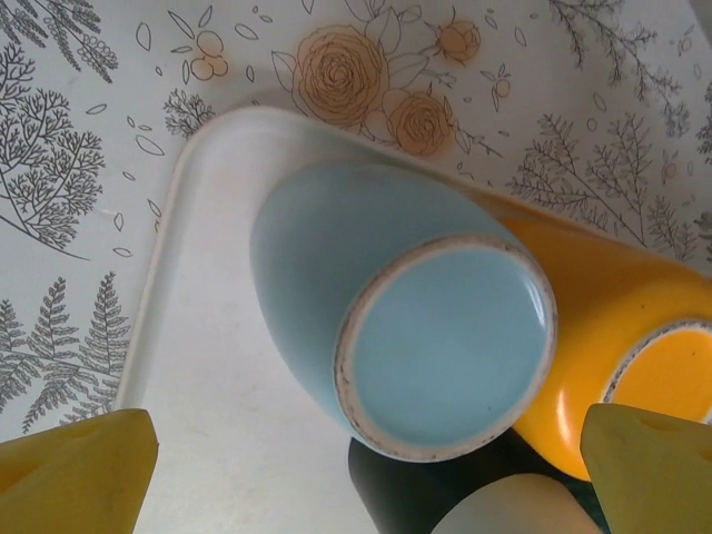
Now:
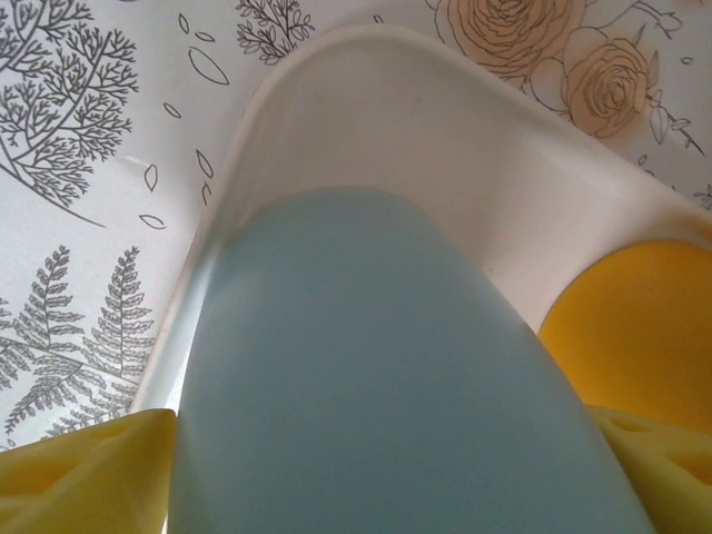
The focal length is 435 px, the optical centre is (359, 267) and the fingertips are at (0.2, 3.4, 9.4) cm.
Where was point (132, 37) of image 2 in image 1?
[99, 134]
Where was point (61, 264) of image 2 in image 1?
[60, 291]
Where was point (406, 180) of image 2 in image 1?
[293, 200]
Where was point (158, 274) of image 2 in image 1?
[129, 290]
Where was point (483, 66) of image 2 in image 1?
[332, 123]
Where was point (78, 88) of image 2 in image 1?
[66, 170]
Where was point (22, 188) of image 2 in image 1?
[31, 240]
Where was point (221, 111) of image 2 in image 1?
[161, 172]
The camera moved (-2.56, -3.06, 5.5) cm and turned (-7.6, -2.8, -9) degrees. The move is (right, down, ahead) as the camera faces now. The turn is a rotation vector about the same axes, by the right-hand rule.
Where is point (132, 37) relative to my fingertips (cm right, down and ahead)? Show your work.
In image 1: (99, 134)
Lens distortion: small, but the point shifts too little to triangulate reliably
Depth by eye ≈ 10.1 cm
Right of the camera = (x - centre x) · depth / focal length = (132 - 359) · 10.1 / 435 = -5.3 cm
Down from the camera = (y - centre y) · depth / focal length = (37 - 267) · 10.1 / 435 = -5.3 cm
Offset = (right, down, depth) - fingertips = (-5.3, -5.3, 10.1) - (0.2, 3.4, 9.4) = (-5.5, -8.7, 0.7) cm
Between the fingers? no
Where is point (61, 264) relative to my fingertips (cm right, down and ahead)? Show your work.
In image 1: (60, 291)
Lens distortion: small
Without the rotation = (60, 291) rotated by (7.6, 2.8, 9) degrees = (92, 189)
Disparity in y = 189 - 264 = -75 px
Pixels from centre = 189 - 267 = -78 px
Depth = (focal length · move down - pixels from centre · move ahead) / disparity = (435 · (-3.06) - (-78) · 5.5) / (-75) = (-1331.1 - (-429)) / (-75) = -902.1 / (-75) = 12.0 cm
Right of the camera = (x - centre x) · depth / focal length = (61 - 359) · 12.0 / 435 = -8.2 cm
Down from the camera = (y - centre y) · depth / focal length = (264 - 267) · 12.0 / 435 = -0.1 cm
Offset = (right, down, depth) - fingertips = (-8.2, -0.1, 12.0) - (0.2, 3.4, 9.4) = (-8.4, -3.5, 2.6) cm
Between the fingers? no
